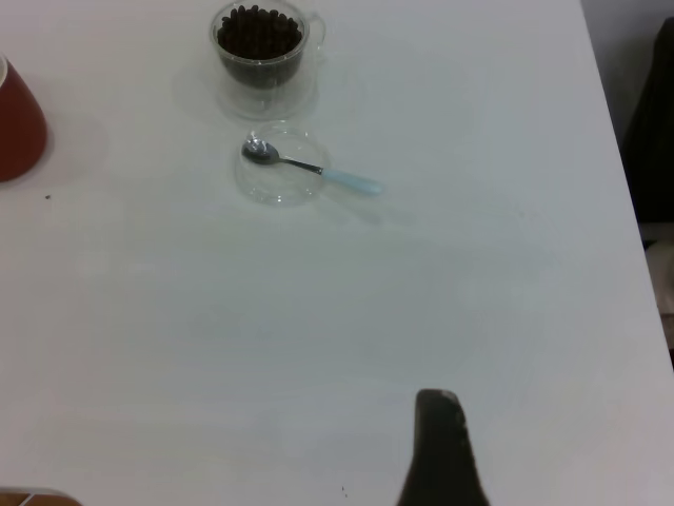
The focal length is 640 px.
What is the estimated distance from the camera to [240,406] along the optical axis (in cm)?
46.6

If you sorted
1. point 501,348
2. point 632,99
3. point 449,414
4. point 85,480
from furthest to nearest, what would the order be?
point 632,99
point 501,348
point 85,480
point 449,414

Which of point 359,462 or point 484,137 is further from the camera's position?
point 484,137

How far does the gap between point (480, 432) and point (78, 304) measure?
0.320m

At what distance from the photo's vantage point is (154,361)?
18.96 inches

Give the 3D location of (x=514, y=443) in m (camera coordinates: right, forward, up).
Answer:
(0.130, 0.459, -0.131)

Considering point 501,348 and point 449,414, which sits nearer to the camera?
point 449,414

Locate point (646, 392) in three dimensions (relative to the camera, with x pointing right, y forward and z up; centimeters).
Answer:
(23.4, 48.1, -9.9)

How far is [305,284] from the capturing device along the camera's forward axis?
518 millimetres

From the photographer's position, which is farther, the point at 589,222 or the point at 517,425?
the point at 589,222

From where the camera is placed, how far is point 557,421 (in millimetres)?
468

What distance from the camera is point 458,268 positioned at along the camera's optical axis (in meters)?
0.530

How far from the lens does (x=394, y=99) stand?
62.3 centimetres

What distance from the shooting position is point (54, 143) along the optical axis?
58.2cm

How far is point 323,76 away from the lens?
636 mm

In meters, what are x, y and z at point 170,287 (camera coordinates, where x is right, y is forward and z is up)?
(-0.128, 0.513, -0.022)

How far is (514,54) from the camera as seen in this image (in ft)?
2.162

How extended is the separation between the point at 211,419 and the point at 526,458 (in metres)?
0.224

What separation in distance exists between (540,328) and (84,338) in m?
0.351

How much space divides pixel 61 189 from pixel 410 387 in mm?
340

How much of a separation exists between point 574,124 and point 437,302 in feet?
0.786

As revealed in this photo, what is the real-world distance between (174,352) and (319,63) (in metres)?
0.328

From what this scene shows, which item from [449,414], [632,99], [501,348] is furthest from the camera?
[632,99]
